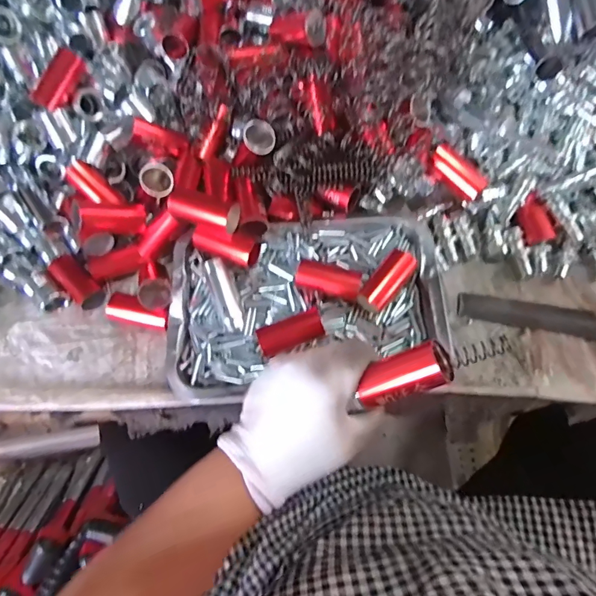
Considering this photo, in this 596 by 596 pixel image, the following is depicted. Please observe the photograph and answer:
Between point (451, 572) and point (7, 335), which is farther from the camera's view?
point (7, 335)

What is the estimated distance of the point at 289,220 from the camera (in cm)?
42.2

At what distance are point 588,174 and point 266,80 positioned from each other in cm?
32.4

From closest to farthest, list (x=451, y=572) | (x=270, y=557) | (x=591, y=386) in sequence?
(x=451, y=572) → (x=591, y=386) → (x=270, y=557)

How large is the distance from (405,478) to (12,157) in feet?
1.872

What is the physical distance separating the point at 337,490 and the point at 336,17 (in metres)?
0.532

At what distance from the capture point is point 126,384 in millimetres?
400

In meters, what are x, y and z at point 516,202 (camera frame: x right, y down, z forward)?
(0.222, -0.097, 0.419)

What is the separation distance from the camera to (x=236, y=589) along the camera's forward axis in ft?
1.431

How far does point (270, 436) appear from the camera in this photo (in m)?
0.271

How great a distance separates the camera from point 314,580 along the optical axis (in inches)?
10.24

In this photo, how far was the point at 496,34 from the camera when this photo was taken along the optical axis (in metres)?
0.478

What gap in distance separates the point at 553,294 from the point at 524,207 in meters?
0.095

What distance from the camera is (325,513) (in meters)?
0.464

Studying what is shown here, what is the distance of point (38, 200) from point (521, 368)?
1.676 ft

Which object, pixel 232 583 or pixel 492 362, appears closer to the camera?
pixel 492 362

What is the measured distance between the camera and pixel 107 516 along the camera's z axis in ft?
1.988

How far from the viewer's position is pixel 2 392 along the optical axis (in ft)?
1.275

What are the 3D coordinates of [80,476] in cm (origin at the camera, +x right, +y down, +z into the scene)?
(-42.1, 34.5, 79.5)

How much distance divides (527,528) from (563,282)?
0.933 ft

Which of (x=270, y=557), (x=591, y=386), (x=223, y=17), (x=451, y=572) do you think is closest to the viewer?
(x=451, y=572)

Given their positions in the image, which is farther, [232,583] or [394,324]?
[232,583]

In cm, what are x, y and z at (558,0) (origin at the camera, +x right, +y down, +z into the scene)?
(27.6, -31.5, 43.7)
